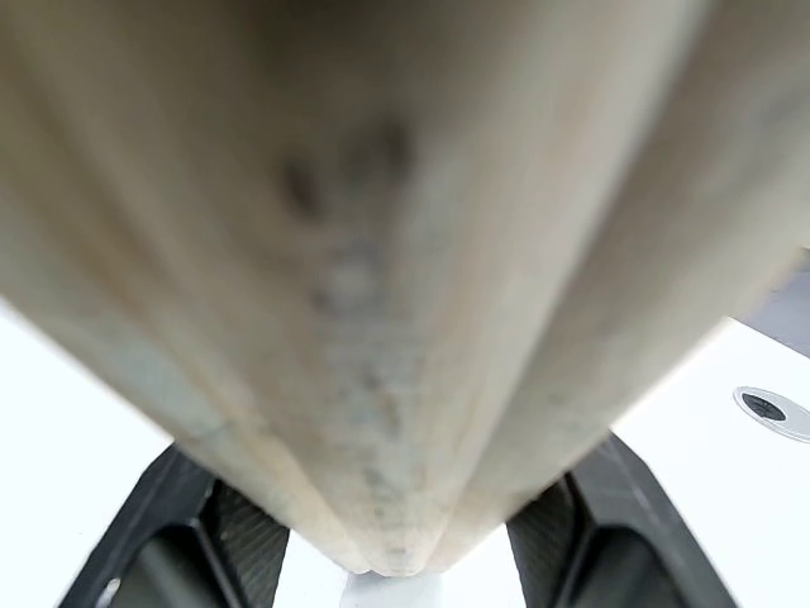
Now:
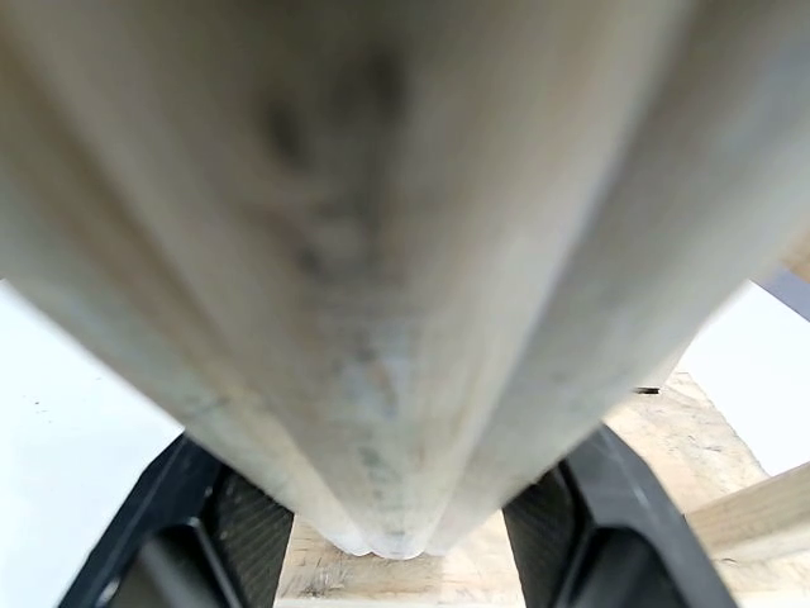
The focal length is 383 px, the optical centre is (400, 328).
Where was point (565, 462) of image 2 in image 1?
on the gripper
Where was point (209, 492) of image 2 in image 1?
on the gripper
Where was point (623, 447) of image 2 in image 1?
on the gripper
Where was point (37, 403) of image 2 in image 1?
hidden
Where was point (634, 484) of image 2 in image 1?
on the gripper
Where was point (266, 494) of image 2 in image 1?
on the gripper
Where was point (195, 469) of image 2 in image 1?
on the gripper
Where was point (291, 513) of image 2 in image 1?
on the gripper
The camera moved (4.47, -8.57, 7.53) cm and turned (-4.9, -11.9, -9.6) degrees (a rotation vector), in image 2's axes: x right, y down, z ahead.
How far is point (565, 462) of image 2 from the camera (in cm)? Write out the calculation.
In image 1: it moves with the camera, so can't triangulate
Depth ≈ 6.0 cm
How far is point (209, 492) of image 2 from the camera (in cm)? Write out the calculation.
In image 1: it moves with the camera, so can't triangulate
Depth ≈ 5.8 cm
